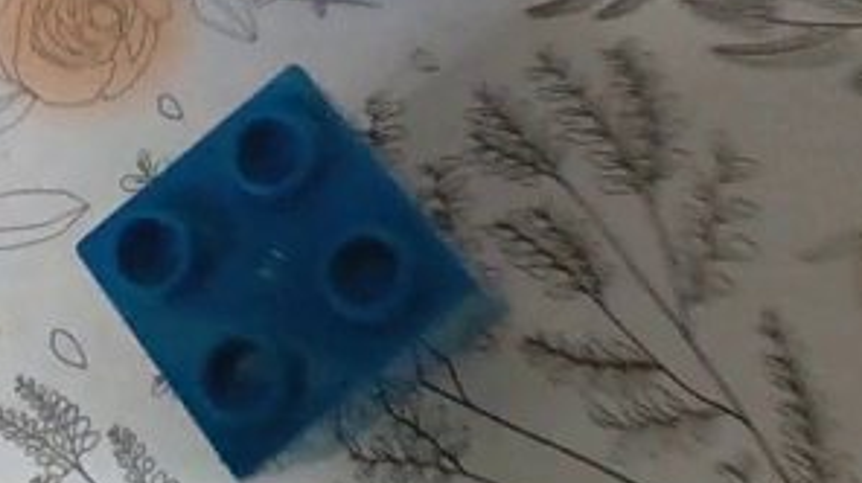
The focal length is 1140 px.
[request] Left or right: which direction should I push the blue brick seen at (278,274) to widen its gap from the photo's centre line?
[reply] left
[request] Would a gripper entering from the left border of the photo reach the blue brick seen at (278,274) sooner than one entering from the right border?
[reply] yes
